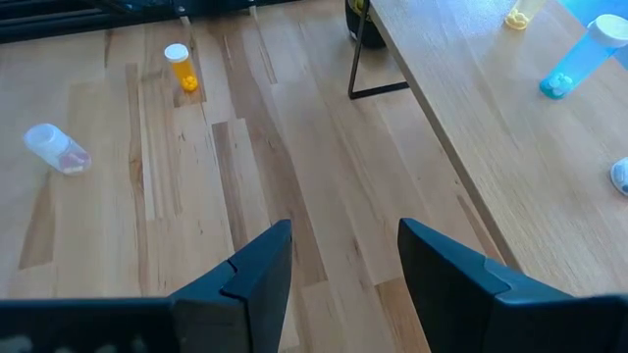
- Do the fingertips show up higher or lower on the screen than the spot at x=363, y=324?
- higher
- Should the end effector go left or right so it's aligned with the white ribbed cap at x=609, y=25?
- right
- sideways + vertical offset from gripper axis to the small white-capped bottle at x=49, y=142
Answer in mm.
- left by 288 millimeters / down by 24 millimeters
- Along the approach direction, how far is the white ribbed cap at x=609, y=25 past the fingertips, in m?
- 0.146 meters
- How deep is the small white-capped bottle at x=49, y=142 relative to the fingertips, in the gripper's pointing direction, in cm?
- 21.7 centimeters
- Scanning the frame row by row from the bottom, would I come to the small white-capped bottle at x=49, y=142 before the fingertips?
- no
